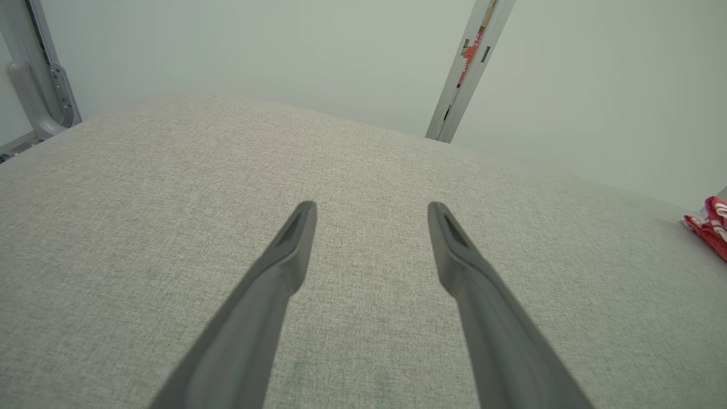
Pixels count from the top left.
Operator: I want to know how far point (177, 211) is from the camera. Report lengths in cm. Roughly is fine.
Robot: Roughly 21 cm.
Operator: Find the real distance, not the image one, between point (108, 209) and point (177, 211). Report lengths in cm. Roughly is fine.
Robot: It's about 5 cm.
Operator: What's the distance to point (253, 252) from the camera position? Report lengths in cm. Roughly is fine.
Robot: Approximately 20 cm.
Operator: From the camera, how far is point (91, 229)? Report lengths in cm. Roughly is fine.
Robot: It's about 19 cm away.
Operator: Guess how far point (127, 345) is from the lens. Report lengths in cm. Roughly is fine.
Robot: It's about 14 cm away.
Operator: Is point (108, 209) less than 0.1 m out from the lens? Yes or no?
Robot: No
